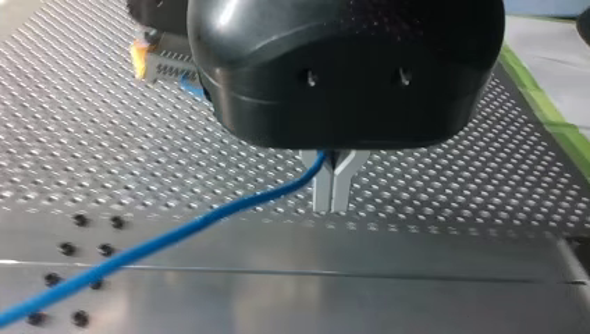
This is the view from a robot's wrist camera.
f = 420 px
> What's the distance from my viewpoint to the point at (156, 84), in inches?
21.0 inches
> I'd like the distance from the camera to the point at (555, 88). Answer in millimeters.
670 millimeters
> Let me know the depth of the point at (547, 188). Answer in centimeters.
47.4 centimeters
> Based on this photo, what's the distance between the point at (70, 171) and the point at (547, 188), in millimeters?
499 millimeters
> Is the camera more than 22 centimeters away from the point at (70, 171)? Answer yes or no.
yes
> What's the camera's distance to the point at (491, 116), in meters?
0.576 meters
